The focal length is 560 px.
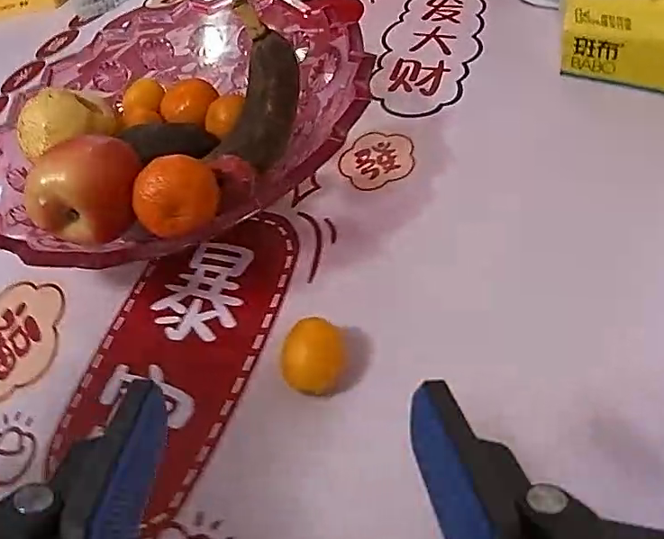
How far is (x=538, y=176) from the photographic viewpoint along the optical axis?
0.334 m

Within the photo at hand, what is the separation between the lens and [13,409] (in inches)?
11.04

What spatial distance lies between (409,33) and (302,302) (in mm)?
287

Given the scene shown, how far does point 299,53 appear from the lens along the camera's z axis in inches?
14.94

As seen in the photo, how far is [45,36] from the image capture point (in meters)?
0.595

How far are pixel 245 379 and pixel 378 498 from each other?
0.093 meters

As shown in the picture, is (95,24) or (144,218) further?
(95,24)

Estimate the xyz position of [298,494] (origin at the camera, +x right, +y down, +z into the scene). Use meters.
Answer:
(-0.014, 0.104, 0.238)

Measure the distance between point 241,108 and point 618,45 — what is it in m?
0.284

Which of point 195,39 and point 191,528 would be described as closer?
point 191,528

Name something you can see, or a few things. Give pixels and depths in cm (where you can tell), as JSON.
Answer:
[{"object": "pink glass fruit bowl", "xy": [332, 77]}, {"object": "table", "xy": [600, 258], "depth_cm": 29.0}, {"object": "apple", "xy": [80, 187], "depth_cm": 25.9}, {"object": "yellow tissue box", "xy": [641, 43], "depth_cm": 33.8}, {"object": "loose orange", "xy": [312, 355], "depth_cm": 25.0}, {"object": "dark banana", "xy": [268, 97], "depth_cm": 33.0}]

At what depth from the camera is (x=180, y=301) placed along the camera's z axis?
1.028 feet

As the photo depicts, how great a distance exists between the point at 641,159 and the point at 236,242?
0.278 meters

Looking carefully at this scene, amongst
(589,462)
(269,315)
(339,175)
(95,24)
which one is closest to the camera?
(589,462)

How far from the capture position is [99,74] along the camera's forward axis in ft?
1.319

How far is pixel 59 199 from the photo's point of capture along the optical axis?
0.261m

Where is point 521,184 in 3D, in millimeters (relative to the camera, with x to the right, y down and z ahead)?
(121, -53, 332)

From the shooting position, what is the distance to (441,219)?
324 mm
